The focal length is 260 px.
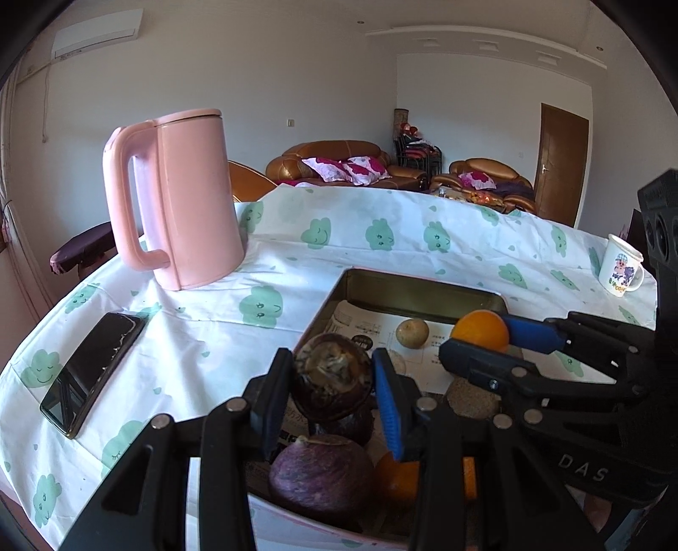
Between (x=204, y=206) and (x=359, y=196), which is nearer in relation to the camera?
(x=204, y=206)

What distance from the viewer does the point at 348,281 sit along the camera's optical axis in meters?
0.241

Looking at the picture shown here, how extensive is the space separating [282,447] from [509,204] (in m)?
3.619

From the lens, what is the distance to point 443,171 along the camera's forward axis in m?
3.869

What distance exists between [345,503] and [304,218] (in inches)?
14.83

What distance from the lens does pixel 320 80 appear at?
245.6 centimetres

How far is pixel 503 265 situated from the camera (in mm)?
339

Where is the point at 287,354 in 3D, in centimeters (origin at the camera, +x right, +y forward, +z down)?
(-2.0, 11.0, 2.8)

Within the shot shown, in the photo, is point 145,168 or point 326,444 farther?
point 145,168

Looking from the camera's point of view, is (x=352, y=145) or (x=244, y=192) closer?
(x=244, y=192)

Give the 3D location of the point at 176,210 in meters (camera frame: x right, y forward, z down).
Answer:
(-0.175, 0.246, -0.091)

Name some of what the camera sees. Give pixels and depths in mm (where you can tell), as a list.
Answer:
- pink kettle (187, 199): 249 mm
- cloth stand brown leather sofas (339, 157)
- wooden door (559, 165)
- dark phone (93, 373)
- purple-brown chestnut (322, 471): 86 mm
- small printed mug (621, 269)

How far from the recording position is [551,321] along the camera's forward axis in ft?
0.361

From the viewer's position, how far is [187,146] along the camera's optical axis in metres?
0.220

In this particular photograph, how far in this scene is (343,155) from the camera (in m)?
2.844

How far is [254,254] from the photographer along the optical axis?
0.348 metres

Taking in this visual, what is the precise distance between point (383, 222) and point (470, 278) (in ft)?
0.540

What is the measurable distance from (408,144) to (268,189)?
11.383 ft
